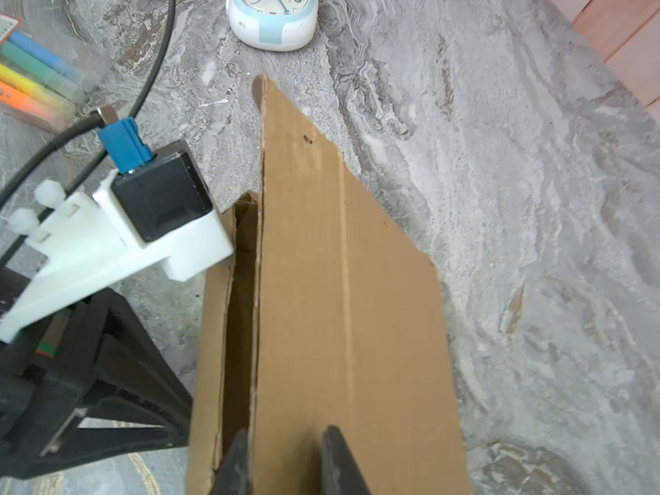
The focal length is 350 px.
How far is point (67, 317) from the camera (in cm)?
14.8
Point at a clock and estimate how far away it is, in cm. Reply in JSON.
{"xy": [271, 5], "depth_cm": 36.6}
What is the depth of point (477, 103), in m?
0.39
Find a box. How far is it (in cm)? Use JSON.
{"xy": [21, 68], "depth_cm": 34.4}
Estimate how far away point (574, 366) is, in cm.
29.0
